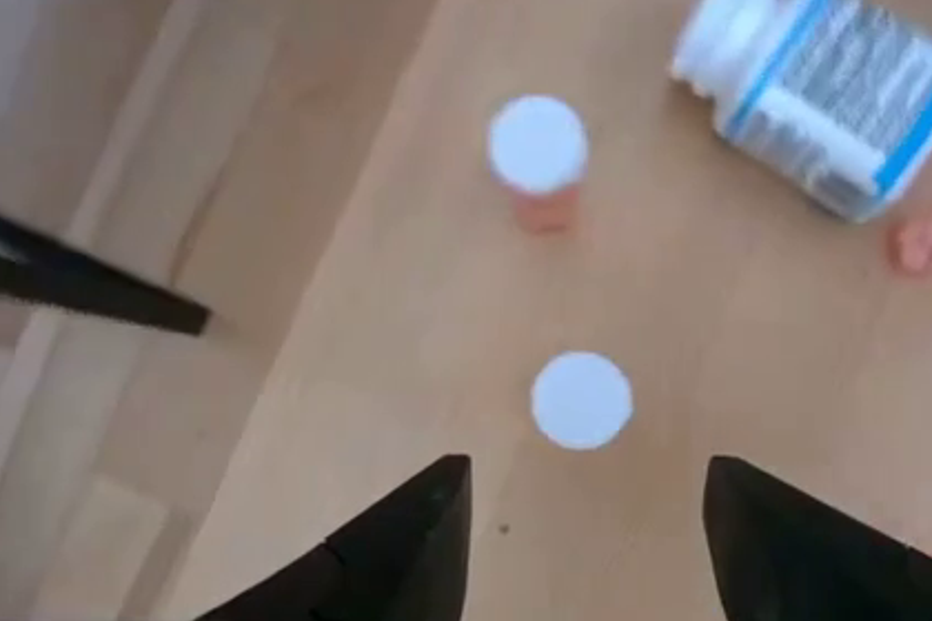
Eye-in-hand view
Is the orange bottle @ x=580, y=398's width bigger than 1 centimetre?
yep
What depth would a depth sensor at the camera report for the orange bottle @ x=580, y=398?
19 centimetres
How far into the scene is the white labelled bottle @ x=828, y=65, counting from the camera?
21 centimetres
